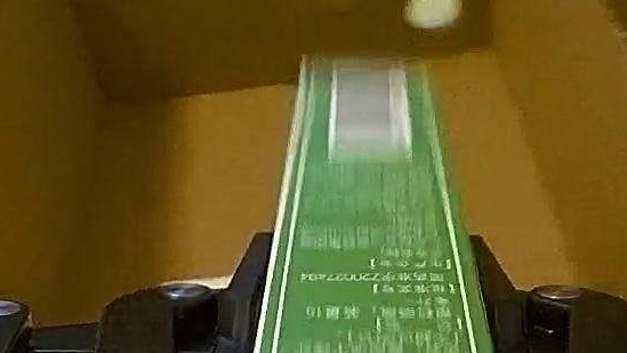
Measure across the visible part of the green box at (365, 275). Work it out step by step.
True size ≈ 2.5 cm
Endpoints: (267, 275), (476, 275)
Size in pixels = 476 - 267 = 209 px
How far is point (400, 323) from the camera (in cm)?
9.4
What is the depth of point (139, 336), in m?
0.084
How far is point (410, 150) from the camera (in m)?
0.117
